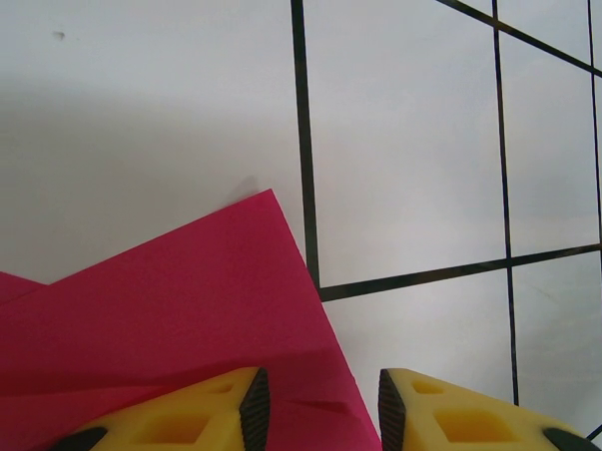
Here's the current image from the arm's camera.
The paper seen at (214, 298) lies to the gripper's left.
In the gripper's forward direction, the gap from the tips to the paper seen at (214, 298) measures 5mm.
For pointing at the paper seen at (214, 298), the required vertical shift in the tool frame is up.
